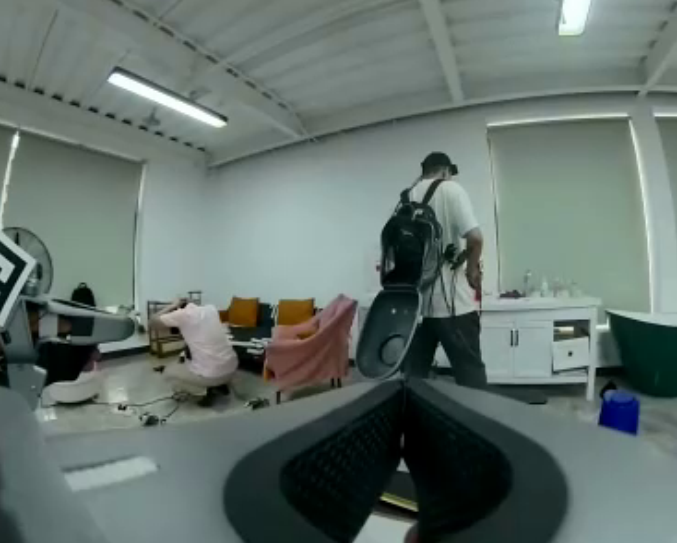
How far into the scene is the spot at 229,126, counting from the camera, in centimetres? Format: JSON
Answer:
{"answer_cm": 331.0}
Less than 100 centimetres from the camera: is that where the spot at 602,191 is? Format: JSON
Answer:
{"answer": false}
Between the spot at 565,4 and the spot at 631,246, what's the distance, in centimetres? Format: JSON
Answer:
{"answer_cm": 219.9}
